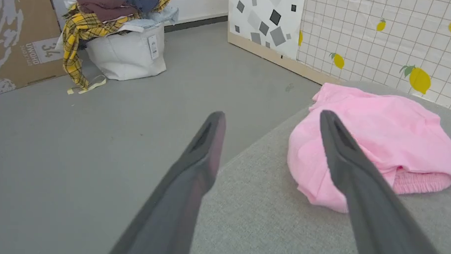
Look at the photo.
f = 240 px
**Of the two upright gridlines in a rule-of-thirds overlay, which one, right or left, is closer to the yellow plaid cloth near 84,27?**
Left

**To drag the white bag near 126,54 away from the centre of the photo, which way should it be pulled, left or right?**
Left

